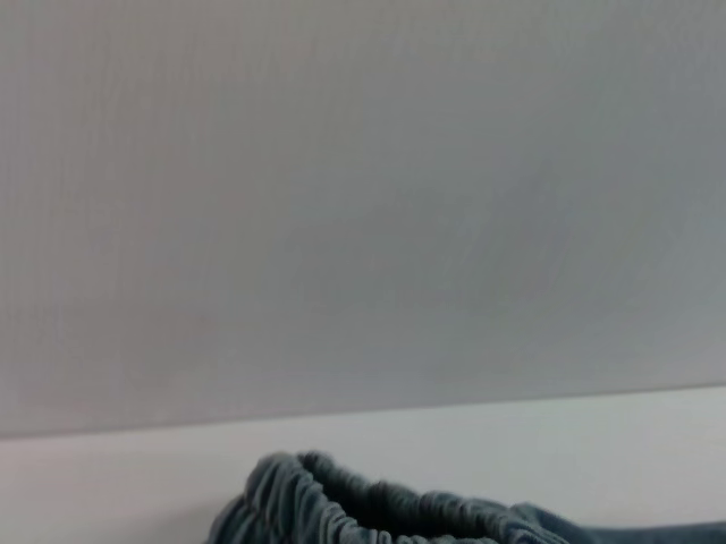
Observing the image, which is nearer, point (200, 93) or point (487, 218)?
point (200, 93)

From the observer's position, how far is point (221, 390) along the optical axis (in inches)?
15.64

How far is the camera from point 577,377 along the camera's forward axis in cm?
49.8

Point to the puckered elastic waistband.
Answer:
(363, 512)

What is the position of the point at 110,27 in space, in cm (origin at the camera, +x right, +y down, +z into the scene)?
(-9.1, -9.3, 26.1)

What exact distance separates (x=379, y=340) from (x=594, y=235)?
0.469 ft

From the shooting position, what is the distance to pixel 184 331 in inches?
14.28

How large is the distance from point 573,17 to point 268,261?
0.185 m

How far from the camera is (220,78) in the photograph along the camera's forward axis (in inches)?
11.22

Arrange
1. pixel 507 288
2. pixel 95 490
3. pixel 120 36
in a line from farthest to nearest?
pixel 507 288 → pixel 95 490 → pixel 120 36

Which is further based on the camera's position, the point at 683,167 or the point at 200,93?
the point at 683,167

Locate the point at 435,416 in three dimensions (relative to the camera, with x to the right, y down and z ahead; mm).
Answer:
(52, 93, 457)

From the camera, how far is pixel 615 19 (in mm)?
329

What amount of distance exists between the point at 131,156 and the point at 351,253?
122 mm

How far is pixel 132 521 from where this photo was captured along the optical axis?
13.53 inches

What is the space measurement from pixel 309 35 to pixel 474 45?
7.8 cm

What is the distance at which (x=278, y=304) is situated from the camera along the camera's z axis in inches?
14.60

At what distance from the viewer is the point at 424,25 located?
0.976 ft
